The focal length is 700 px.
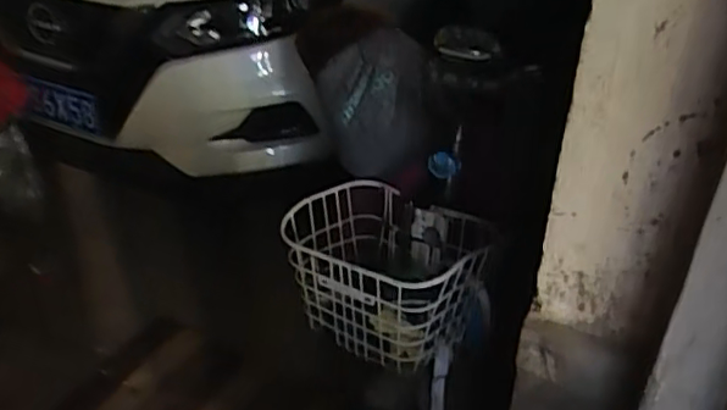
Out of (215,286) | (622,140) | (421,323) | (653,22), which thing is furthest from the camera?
(215,286)

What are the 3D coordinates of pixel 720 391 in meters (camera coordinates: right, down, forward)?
(0.348, 0.181, 0.680)

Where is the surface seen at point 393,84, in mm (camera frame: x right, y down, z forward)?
(51, -205, 1193)

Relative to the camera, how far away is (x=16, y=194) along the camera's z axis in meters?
1.425

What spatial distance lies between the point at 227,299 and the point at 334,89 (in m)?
1.296

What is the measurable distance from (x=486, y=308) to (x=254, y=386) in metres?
0.775

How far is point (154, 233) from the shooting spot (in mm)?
2323

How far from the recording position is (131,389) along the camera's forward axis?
189.0cm

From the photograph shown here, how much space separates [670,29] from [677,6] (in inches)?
0.84

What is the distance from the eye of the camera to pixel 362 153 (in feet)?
4.273

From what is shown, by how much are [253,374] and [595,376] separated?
1205 millimetres

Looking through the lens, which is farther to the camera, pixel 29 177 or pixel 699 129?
pixel 29 177

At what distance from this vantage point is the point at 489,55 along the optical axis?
1.153m

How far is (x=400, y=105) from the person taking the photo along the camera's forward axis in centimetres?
122.4

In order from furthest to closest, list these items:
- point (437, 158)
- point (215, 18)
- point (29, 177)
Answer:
point (215, 18), point (29, 177), point (437, 158)

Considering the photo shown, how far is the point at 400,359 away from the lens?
1169 mm

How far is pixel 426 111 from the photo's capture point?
48.72 inches

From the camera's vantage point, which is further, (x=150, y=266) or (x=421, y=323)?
(x=150, y=266)

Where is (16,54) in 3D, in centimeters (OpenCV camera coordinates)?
(-102.5, -44.5, 206.1)

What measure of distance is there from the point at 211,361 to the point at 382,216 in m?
0.830

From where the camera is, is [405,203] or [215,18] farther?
[215,18]

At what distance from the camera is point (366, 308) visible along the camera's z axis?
1.149m

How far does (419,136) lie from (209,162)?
39.76 inches
